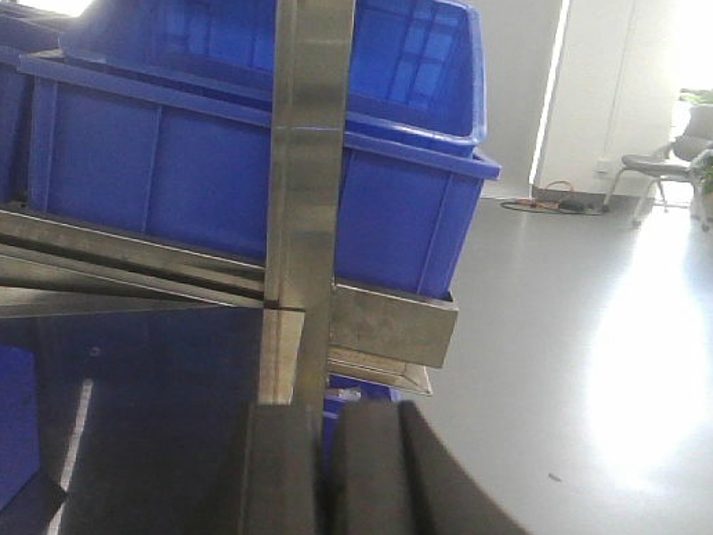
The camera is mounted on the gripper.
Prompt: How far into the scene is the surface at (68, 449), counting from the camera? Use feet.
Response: 1.3

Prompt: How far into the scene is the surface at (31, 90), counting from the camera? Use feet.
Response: 2.3

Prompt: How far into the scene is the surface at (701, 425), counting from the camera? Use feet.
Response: 6.6

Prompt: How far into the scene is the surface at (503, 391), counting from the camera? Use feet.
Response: 6.9

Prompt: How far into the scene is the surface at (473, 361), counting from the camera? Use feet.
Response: 7.5

